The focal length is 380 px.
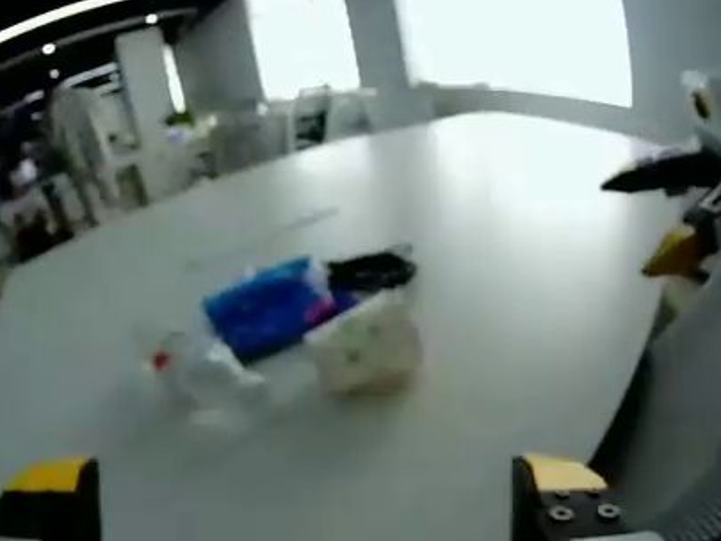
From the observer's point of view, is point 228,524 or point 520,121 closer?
point 228,524

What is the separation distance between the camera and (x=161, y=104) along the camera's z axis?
4.480 meters

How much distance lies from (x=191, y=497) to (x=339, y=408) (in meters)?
0.140

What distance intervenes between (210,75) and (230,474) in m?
5.712

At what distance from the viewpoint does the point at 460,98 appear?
99.24 inches

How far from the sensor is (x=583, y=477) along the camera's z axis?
8.3cm

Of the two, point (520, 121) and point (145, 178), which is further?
point (145, 178)

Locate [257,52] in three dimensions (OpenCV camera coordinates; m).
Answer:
(-1.107, -2.621, 3.850)

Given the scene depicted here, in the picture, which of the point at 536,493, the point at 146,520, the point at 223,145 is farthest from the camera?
the point at 223,145

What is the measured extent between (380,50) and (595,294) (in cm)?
297.1

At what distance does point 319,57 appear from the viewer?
10.773 feet

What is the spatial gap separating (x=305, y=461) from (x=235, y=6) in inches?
200.30

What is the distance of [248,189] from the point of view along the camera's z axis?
3.103 feet

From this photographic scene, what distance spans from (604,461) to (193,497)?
313 mm

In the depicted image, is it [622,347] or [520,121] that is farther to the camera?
[520,121]

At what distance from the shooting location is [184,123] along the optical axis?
3145 mm

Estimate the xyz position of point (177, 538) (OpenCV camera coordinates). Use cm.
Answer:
(-12.0, 18.4, 18.9)

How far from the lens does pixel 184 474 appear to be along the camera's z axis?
0.789 ft

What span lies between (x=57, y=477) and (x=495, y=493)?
24.9 cm

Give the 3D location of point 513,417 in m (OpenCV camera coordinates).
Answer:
(0.126, 0.112, 0.269)

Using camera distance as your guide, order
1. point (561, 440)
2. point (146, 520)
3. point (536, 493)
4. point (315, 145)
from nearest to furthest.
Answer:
point (536, 493), point (146, 520), point (561, 440), point (315, 145)

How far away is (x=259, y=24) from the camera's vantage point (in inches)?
142.49

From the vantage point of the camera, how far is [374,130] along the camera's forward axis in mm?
1573
